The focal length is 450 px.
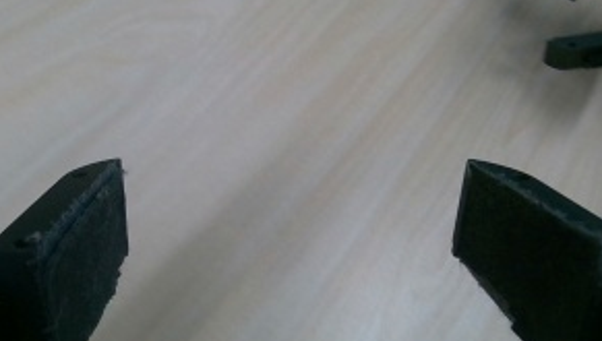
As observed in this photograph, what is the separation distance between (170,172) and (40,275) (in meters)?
0.133

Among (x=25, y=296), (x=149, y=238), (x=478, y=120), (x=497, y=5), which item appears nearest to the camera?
(x=25, y=296)

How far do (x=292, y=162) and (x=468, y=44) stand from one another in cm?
16.0

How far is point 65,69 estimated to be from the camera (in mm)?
194

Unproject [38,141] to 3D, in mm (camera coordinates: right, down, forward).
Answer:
(-110, -12, 176)

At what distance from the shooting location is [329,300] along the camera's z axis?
19.3 cm

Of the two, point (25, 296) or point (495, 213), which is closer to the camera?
point (25, 296)

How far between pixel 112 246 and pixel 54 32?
0.162 m

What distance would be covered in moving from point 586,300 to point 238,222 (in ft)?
0.460

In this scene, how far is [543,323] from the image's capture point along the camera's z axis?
0.078 meters

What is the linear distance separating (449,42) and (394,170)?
0.368 feet

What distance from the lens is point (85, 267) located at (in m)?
0.074

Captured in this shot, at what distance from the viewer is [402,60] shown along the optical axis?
0.893ft

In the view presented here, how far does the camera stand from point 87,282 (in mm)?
75

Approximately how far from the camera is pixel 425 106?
261 millimetres

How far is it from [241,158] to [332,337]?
0.283 ft

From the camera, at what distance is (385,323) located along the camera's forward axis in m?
0.198

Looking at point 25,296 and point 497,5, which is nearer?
point 25,296

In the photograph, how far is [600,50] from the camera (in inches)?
10.29

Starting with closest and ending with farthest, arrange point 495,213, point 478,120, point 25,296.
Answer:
point 25,296 → point 495,213 → point 478,120

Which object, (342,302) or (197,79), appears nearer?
(342,302)

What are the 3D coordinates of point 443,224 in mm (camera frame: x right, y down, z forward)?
(69, 26, 230)

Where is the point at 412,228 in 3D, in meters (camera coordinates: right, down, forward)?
(0.053, 0.028, 0.223)
